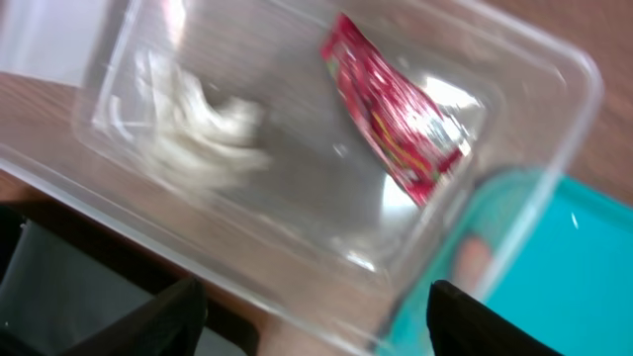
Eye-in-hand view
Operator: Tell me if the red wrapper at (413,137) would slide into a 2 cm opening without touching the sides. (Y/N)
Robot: N
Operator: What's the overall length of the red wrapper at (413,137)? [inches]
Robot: 5.3
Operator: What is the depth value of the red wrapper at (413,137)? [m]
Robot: 0.241
